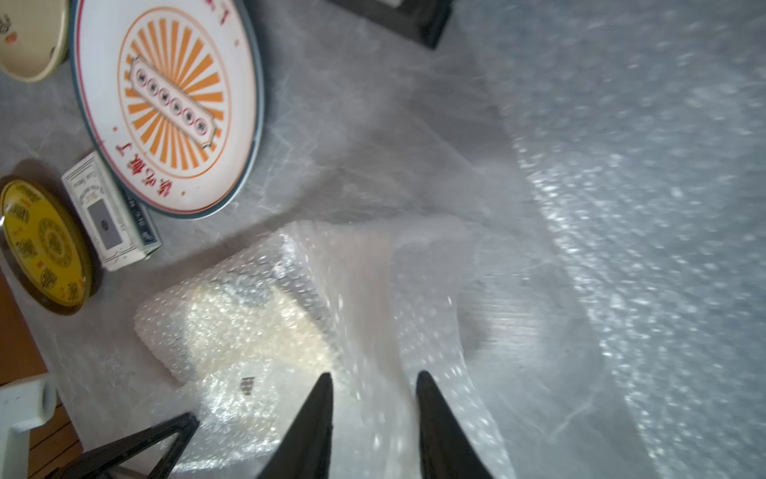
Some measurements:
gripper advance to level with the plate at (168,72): 18 cm.
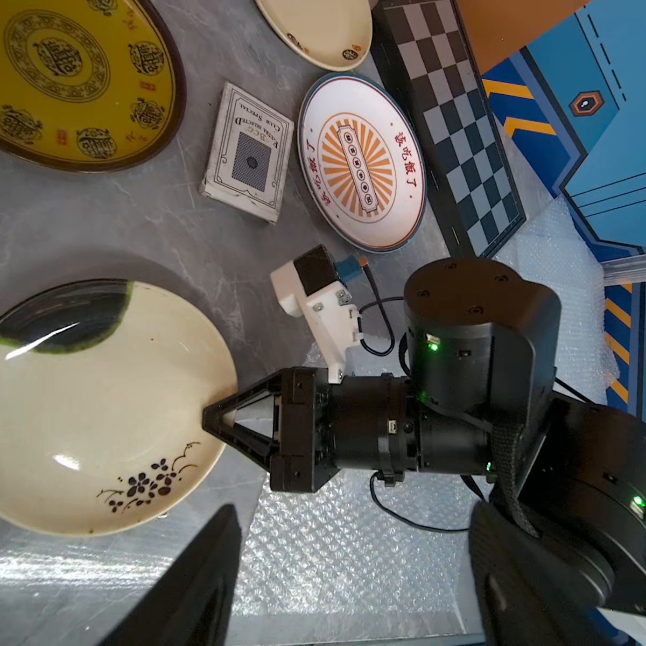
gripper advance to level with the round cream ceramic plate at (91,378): 14 cm.
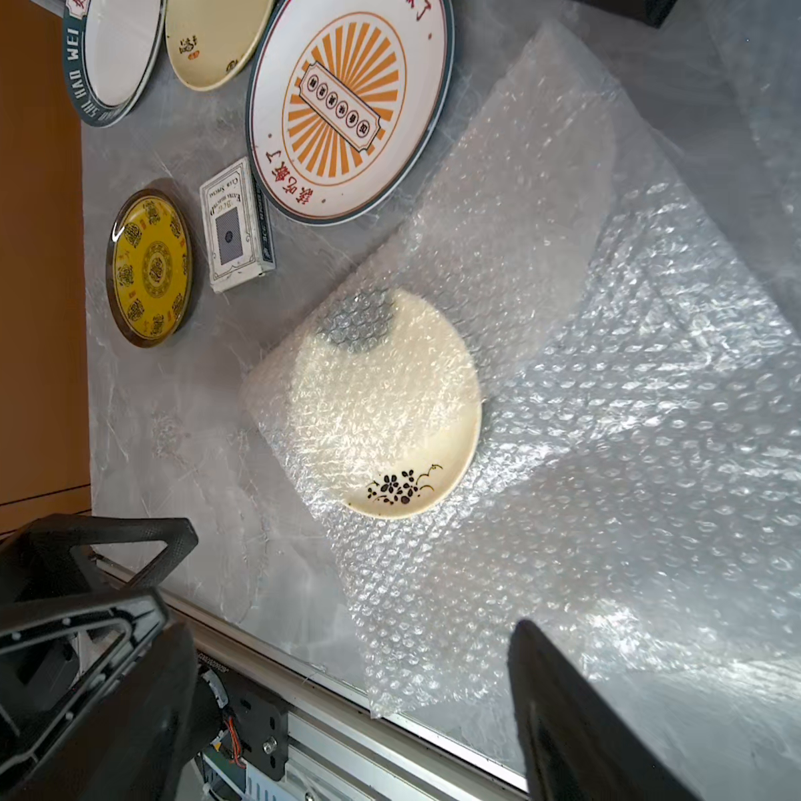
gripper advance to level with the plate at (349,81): 33 cm.
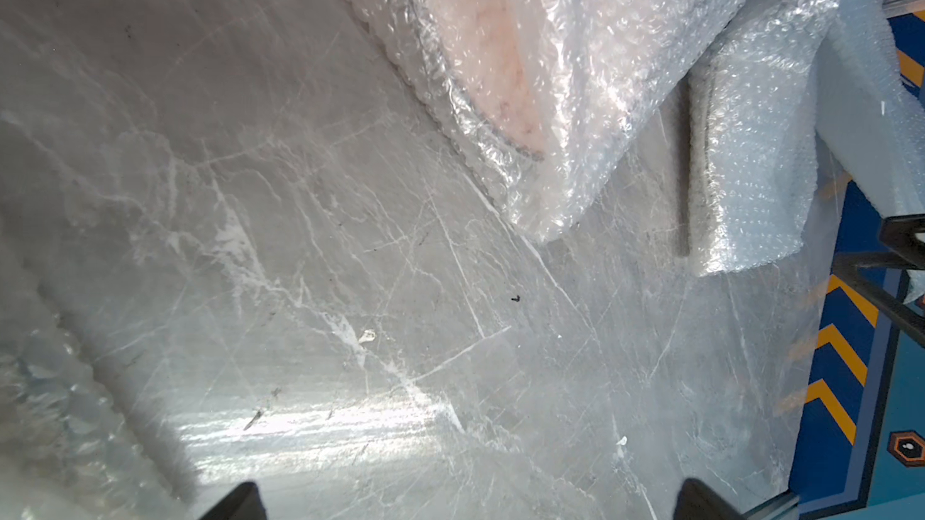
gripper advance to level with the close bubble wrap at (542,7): 10 cm.
